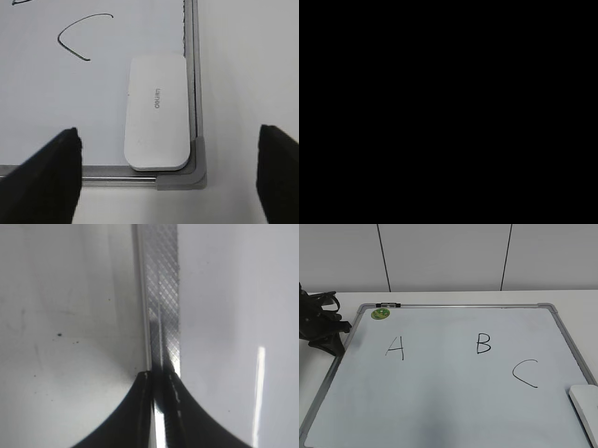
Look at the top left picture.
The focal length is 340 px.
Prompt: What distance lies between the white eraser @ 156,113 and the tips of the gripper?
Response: about 8.5 inches

